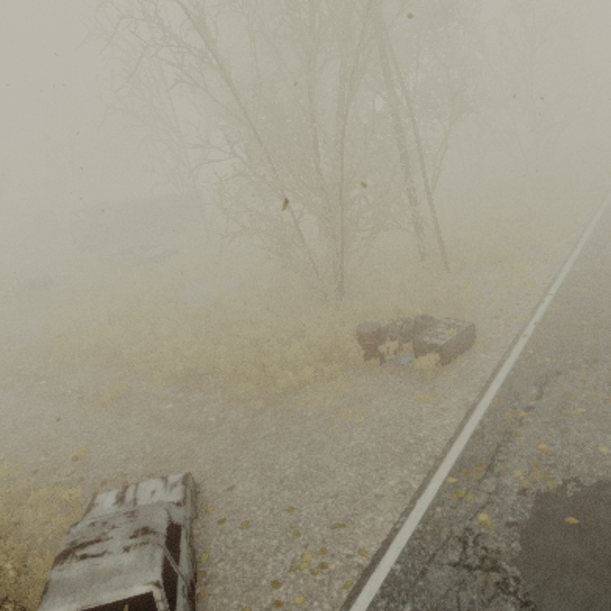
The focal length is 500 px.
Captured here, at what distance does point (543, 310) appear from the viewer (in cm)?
1231

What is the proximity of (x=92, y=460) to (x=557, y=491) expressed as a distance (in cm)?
842

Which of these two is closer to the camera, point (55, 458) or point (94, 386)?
point (55, 458)

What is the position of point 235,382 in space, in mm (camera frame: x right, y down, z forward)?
(-1733, 1828, 12232)

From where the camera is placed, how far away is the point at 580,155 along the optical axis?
30.7 meters

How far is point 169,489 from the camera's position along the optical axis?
7732 mm

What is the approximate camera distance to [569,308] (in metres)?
12.1

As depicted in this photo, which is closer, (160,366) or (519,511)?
(519,511)

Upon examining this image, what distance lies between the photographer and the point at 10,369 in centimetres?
1558

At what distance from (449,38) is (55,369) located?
65.7ft

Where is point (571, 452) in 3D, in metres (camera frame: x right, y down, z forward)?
(3.90, 2.14, 7.68)

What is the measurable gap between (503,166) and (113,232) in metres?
24.7

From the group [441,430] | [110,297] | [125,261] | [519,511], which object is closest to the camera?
[519,511]

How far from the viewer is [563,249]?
53.6 feet

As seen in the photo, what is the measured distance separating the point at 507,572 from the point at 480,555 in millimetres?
351

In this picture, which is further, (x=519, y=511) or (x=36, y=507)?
(x=36, y=507)

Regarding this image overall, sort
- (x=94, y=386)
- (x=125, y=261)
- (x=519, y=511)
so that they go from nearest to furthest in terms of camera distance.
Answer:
(x=519, y=511) < (x=94, y=386) < (x=125, y=261)

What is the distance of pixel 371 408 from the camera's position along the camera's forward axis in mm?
9998

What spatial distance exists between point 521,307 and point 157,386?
9492 mm

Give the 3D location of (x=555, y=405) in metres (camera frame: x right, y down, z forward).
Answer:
(4.22, 1.67, 8.78)

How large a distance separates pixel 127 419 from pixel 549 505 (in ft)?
28.5

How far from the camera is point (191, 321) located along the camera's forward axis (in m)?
15.2

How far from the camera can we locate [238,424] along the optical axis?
34.8 ft
